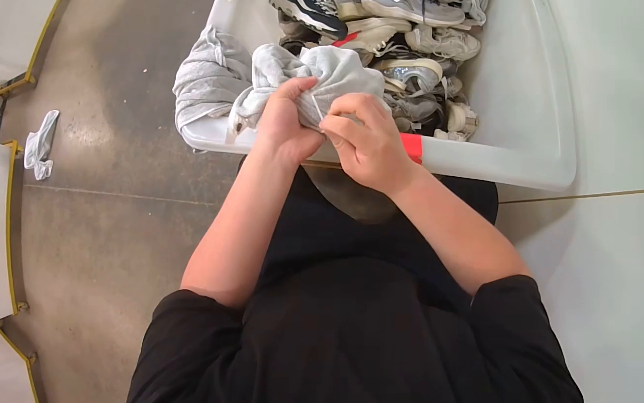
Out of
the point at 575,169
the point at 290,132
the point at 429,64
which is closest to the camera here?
the point at 290,132

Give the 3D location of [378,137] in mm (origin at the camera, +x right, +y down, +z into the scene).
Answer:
(63, -71, 326)

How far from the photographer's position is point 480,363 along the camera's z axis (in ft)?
0.746

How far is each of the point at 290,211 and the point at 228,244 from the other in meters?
0.289

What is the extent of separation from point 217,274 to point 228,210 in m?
0.088

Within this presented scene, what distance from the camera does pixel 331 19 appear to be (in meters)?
0.631

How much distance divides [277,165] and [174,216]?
1128mm

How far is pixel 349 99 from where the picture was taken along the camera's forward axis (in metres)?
0.323

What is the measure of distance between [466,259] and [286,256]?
32.1cm

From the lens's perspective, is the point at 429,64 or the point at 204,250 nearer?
the point at 204,250

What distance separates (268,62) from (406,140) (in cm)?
25.2

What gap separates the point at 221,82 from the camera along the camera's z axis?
0.486 m

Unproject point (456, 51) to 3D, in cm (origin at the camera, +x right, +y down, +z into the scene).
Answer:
(41.6, -46.7, 78.4)

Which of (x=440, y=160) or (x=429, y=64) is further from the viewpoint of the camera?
(x=429, y=64)

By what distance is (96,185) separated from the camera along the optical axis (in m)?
1.329

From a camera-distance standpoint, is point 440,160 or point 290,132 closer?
point 290,132

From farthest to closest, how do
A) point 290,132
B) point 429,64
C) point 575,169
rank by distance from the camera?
1. point 429,64
2. point 575,169
3. point 290,132

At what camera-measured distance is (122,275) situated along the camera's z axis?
129.1cm

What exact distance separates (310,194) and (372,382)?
20.05 inches

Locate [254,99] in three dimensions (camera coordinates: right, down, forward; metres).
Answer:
(-0.091, -0.137, 0.380)

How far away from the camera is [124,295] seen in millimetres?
1292

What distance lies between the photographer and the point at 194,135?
49.4 cm

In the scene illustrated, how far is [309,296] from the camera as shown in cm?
37.2
